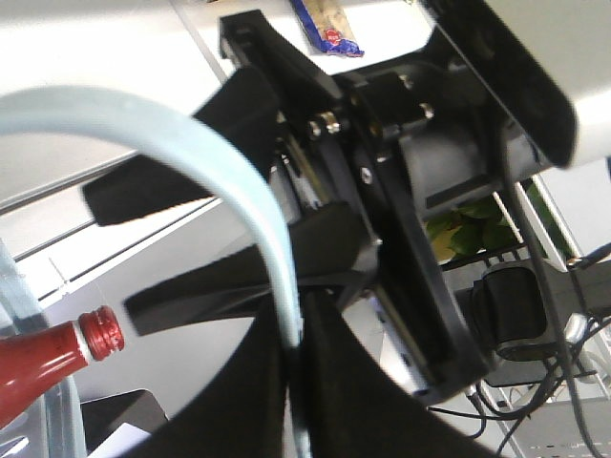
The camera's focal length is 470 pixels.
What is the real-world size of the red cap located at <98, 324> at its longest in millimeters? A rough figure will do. 26 mm
